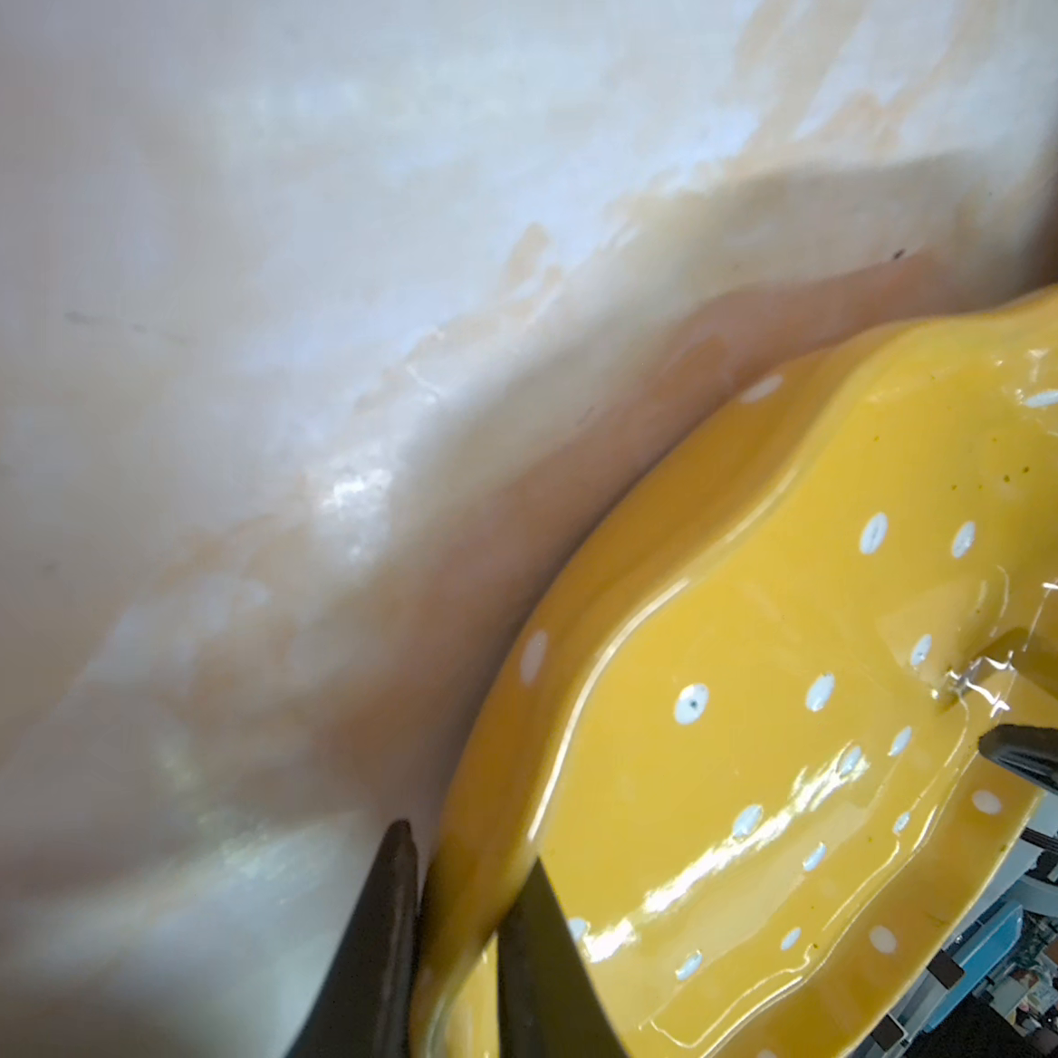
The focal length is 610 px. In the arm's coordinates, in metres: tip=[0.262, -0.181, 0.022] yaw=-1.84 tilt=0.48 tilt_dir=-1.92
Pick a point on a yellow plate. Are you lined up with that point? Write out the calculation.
Yellow plate: pixel (888, 534)
Where the gripper would land: (413, 783)
Gap right in the picture ≈ 0.102 m
Gap up in the picture ≈ 0.025 m
Picture right, in the arm's axes = (cos(yaw), sin(yaw)) = (cos(-1.84), sin(-1.84)) = (-0.266, -0.964)
Picture up, in the arm's axes = (-sin(yaw), cos(yaw)) = (0.964, -0.266)
Move = gap right * picture right + gap up * picture up = 0.102 * (-0.266, -0.964) + 0.025 * (0.964, -0.266) = (-0.003, -0.105) m
Goal = tip + move = (0.262, -0.181) + (-0.003, -0.105) = (0.259, -0.286) m
Length of the move = sqrt((-0.003)^2 + (-0.105)^2) = 0.105 m
Lined up (within 0.02 m)? 0.105 >= 0.02, so no
